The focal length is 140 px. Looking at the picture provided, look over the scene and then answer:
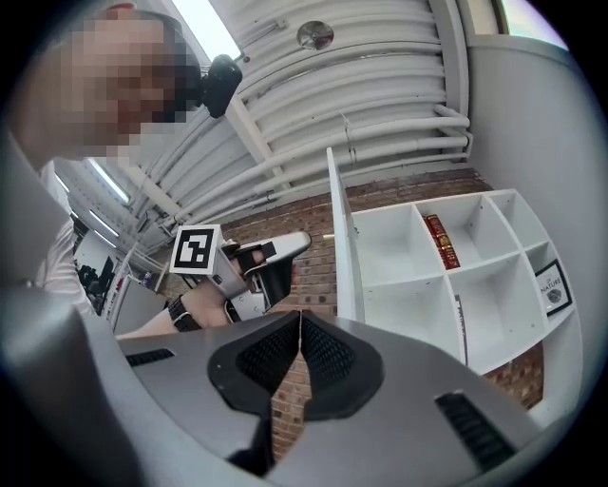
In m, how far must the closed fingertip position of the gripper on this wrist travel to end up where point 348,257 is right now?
0.098

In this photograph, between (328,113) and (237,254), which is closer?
(237,254)

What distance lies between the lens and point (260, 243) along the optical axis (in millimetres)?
182

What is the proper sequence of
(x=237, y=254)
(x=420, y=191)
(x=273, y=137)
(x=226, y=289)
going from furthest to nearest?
1. (x=273, y=137)
2. (x=420, y=191)
3. (x=237, y=254)
4. (x=226, y=289)

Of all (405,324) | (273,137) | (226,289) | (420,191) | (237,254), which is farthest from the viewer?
(273,137)

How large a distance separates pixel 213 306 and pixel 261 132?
152.9cm

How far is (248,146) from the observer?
109.3 centimetres

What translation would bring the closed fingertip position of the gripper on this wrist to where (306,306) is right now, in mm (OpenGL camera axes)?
(23, -308, -655)

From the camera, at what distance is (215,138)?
1.173 metres

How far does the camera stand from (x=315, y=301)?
0.757m

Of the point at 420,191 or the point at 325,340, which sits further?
the point at 420,191

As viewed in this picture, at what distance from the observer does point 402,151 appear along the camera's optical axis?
815mm

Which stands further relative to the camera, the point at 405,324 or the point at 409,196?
the point at 409,196

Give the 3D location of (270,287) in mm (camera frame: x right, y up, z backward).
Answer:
(-52, -71, -216)

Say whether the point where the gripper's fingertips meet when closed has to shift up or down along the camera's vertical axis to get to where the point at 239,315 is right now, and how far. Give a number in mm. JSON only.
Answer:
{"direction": "down", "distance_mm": 38}

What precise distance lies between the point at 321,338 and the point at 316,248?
0.886m

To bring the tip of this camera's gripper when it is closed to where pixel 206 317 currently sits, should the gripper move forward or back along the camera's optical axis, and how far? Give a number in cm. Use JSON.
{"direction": "forward", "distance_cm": 4.6}

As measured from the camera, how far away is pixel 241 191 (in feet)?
4.300

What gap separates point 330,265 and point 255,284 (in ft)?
2.271

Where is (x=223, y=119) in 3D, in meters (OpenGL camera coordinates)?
(-0.770, 1.185, -1.023)

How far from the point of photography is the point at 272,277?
216 millimetres

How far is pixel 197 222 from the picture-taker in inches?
64.24

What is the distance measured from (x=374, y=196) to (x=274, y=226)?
34.84 inches

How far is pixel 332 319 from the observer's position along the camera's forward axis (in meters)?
0.091

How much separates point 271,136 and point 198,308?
151.0 cm

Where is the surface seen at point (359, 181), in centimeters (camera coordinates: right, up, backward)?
(49.1, 53.4, -115.4)

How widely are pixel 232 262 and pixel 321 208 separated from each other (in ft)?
3.511
